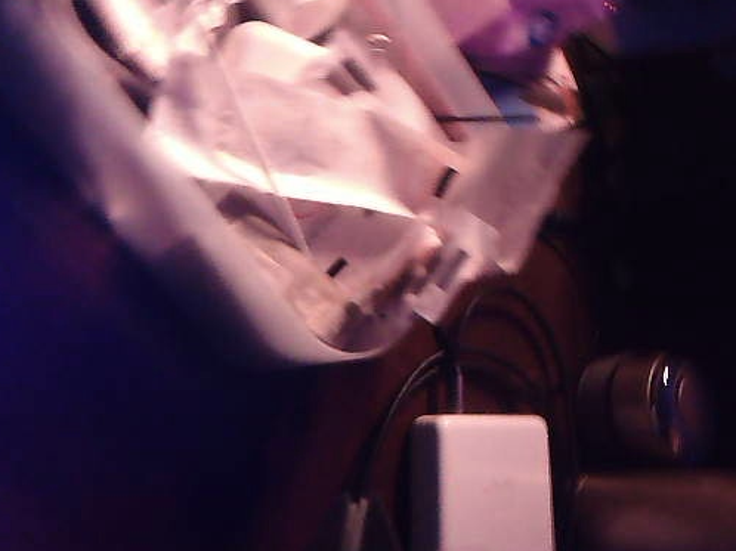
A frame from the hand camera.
Prompt: From the wrist camera, does the white adapter show up left or right of the gripper?
[A] left
[B] right
Response: [B]

Prompt: If the hand keeps moving straight where it points, how far until the fingertips are level with the white adapter?
[A] 25.7 in
[B] 51.2 in
[C] 12.9 in
[D] 6.4 in
Response: [D]

